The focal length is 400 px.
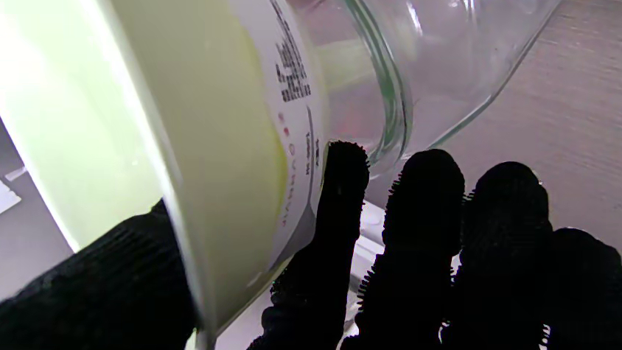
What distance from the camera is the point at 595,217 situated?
260 mm

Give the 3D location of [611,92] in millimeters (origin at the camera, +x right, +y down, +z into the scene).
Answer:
(157, -43, 193)

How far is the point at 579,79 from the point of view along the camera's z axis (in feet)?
0.654

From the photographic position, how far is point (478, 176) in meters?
0.316

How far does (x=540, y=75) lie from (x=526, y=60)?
0.012 metres

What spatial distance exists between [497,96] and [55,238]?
0.472 metres

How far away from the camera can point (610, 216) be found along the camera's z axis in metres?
0.249

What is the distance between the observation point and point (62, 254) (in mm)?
457

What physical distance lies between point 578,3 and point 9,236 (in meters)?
0.569

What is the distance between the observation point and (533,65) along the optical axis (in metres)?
0.213

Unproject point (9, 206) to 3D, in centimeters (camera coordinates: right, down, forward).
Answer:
(-35.3, 3.8, 51.7)

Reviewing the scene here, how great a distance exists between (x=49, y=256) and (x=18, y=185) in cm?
14.5

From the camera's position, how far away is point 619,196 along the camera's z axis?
234 millimetres

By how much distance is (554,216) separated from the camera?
0.941 ft

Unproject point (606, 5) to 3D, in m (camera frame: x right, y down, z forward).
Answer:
(0.133, -0.077, 0.167)

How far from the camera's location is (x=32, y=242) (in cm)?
47.3

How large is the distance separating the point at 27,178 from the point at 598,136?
0.622 metres
